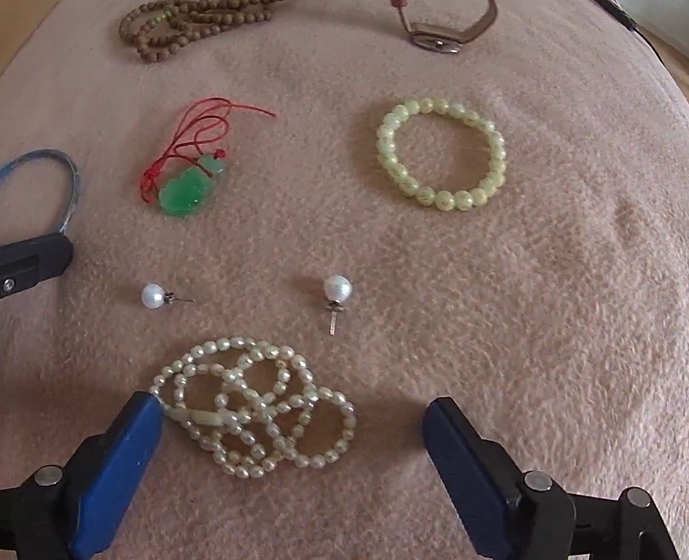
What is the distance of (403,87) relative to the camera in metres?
0.180

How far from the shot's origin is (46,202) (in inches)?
5.49

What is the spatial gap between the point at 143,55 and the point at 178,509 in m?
0.224

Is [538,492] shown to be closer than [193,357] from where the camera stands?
Yes

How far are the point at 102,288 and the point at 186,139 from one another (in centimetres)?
7.5

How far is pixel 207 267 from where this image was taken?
5.26 inches

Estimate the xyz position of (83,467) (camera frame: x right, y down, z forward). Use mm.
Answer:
(-55, 41, 64)

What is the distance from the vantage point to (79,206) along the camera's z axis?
5.51 inches

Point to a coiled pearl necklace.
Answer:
(254, 414)

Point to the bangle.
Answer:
[75,189]

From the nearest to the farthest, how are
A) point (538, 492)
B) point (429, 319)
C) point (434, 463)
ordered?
point (538, 492), point (434, 463), point (429, 319)

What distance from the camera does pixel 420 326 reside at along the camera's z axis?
131 mm

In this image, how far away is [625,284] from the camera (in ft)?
0.475

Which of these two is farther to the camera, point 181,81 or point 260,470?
point 181,81

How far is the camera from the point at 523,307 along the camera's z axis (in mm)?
137

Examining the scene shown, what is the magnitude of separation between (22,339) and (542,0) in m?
0.451

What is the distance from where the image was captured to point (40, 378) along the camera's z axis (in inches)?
4.34

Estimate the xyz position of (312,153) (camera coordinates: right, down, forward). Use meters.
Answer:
(-0.012, -0.052, 0.157)

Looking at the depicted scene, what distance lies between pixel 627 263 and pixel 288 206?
0.508 feet
